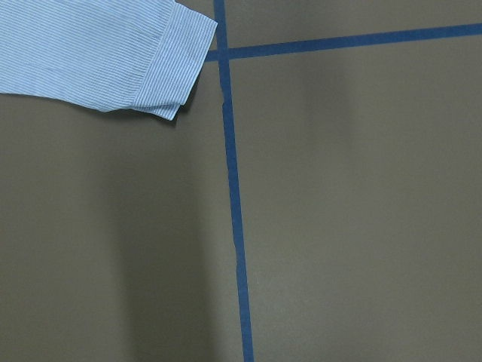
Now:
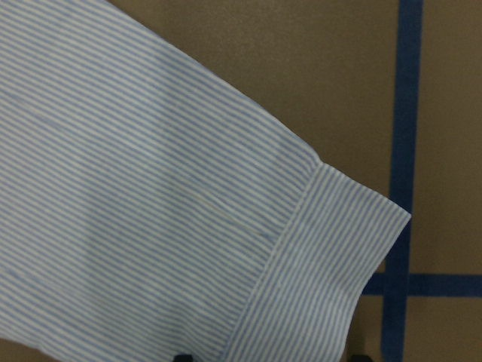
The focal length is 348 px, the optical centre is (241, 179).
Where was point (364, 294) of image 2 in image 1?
[208, 61]
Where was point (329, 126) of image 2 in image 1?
out of view
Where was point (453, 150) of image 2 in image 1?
out of view
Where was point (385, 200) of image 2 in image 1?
[205, 16]
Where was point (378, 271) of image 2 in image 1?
[212, 49]
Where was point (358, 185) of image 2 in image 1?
[192, 11]
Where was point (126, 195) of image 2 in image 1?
[96, 30]
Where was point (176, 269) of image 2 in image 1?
[121, 59]
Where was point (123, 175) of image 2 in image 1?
[94, 21]
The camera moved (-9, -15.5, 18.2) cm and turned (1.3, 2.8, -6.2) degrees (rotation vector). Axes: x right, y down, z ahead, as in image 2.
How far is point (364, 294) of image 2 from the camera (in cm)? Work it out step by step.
Same point in image 1: (208, 61)
Lens distortion: small
Without the rotation = (208, 61) rotated by (-1.3, -2.8, 6.2) degrees = (204, 65)
Parallax in y = 65 - 294 = -229 px
Pixels from centre = 65 - 179 = -114 px
Depth = (focal length * move down - pixels from centre * move ahead) / parallax = (348 * (-15.5) - (-114) * 18.2) / (-229) = (-5394 - (-2074.8)) / (-229) = -3319.2 / (-229) = 14.5 cm
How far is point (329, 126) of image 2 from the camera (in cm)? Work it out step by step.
Same point in image 1: out of view, so can't triangulate
Depth by eye ~ 14.3 cm
